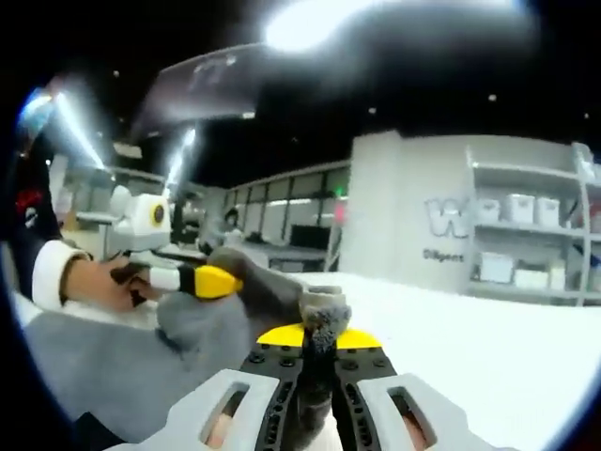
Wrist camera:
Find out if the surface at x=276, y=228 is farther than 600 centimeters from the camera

No

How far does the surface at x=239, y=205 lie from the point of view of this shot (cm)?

555.9

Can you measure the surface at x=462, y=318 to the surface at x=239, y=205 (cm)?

587.4

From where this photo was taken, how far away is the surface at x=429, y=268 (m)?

2.151

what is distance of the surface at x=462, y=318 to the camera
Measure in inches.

13.8

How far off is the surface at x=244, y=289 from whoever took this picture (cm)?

16.7

